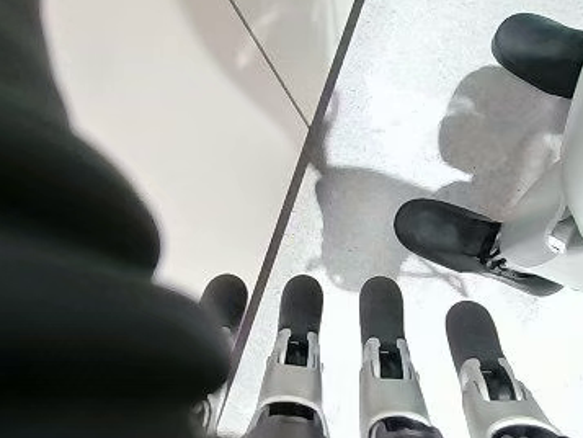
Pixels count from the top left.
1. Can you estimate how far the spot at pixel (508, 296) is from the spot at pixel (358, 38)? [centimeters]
33.7 centimetres.
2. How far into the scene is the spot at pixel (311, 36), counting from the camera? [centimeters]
47.0 centimetres.
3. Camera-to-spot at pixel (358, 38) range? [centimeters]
59.8 centimetres.
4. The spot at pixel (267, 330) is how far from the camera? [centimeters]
54.1 centimetres.
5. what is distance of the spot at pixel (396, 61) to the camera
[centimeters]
58.5 centimetres.
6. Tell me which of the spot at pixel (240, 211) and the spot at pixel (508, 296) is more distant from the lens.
The spot at pixel (508, 296).
